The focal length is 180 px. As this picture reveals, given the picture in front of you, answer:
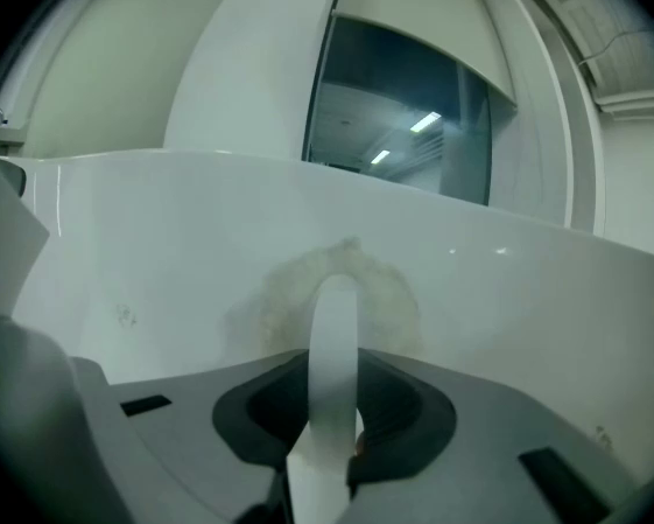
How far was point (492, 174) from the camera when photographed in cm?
56.2

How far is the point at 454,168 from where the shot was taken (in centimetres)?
78.4

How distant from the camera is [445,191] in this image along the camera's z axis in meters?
0.86

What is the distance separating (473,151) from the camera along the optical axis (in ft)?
2.10

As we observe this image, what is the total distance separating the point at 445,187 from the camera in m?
0.85

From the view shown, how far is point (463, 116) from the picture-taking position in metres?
0.64

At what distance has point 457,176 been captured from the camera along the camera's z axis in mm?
765

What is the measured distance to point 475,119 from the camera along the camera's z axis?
1.929 ft
